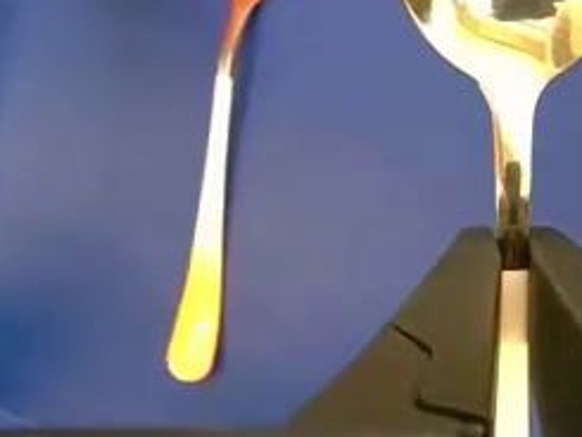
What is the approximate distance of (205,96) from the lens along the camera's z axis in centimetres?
28.3

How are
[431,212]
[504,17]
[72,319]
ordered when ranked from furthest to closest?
[72,319] > [431,212] > [504,17]

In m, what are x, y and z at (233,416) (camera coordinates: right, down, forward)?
(-0.017, 0.066, 0.278)

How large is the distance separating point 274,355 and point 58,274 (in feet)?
0.358

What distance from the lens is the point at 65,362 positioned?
329mm

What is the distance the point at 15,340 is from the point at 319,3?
0.193 m

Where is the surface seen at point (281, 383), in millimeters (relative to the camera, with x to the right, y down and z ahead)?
(-1, 54, 265)

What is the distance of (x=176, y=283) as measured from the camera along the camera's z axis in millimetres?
292

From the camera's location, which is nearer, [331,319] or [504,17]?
[504,17]

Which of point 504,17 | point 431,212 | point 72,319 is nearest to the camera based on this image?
point 504,17

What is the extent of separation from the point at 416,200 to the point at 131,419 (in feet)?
0.470

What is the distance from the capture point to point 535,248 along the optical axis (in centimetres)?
9.3

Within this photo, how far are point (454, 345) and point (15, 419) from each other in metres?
0.311

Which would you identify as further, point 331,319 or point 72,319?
point 72,319

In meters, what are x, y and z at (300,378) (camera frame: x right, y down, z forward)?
(0.005, 0.051, 0.261)

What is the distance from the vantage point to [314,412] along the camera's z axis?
2.49 inches

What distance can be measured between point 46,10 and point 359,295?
18.5 cm

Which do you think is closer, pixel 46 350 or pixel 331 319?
pixel 331 319

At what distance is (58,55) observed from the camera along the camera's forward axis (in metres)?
0.329

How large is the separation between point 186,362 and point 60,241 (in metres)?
0.081

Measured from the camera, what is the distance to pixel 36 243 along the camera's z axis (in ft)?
1.112

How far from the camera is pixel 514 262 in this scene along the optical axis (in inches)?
3.84

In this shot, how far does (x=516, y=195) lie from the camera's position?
10.4 cm
